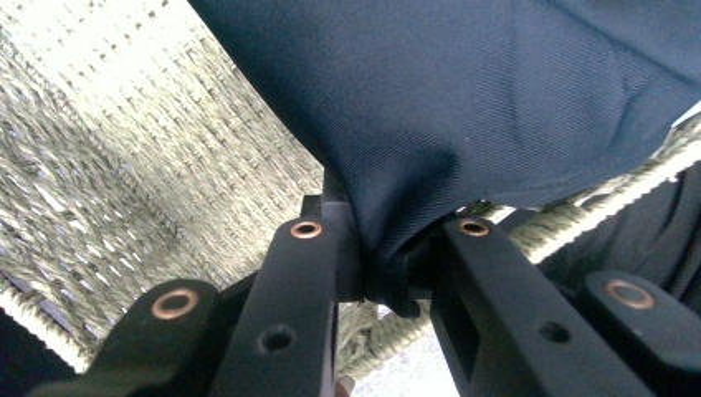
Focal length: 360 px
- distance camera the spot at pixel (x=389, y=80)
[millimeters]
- Around 83 millimeters.
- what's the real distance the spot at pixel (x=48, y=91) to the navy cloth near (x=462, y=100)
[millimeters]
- Around 241 millimeters.
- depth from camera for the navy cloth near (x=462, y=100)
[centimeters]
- Around 8.4 centimeters.
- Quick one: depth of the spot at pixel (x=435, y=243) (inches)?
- Around 3.3 inches.
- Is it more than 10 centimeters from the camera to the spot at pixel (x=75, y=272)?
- Yep.
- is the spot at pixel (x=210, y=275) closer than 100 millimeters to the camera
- Nope.
